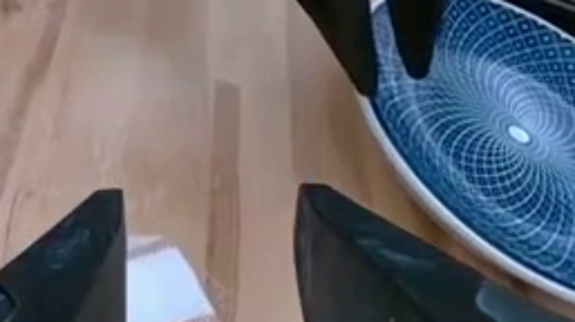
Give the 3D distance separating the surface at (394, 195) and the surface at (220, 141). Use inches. That's roughly 3.9 inches.
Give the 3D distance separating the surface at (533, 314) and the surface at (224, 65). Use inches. That's roughly 13.6 inches.
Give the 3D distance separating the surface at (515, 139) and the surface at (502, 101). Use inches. That's roughly 1.2 inches.
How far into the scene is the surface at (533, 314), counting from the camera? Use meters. That's 0.074 meters.
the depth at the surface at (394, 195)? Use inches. Depth: 16.0 inches.
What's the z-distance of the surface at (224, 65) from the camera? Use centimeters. Depth: 40.8 centimeters.
